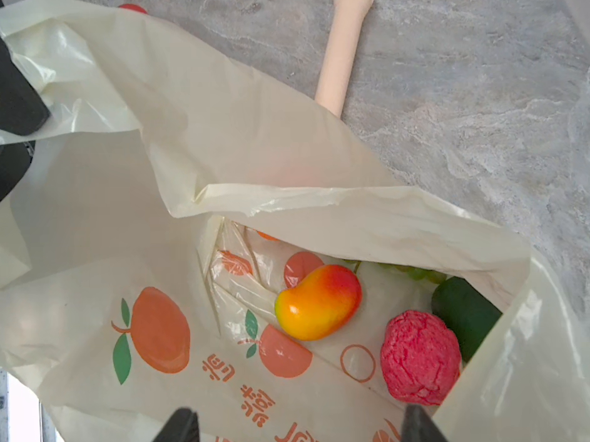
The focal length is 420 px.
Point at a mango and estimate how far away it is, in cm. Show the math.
Location: (318, 302)
Edges: (282, 329), (358, 279)
Span in the image = √((358 − 282)² + (329 − 279)²) = 91 px
Real span ≈ 7.4 cm
Distance = focal length × real span / span in the image = 420 × 7.4 / 91 = 34.2 cm
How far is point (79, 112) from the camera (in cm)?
18.1
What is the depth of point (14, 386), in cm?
31.6
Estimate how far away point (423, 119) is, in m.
0.499
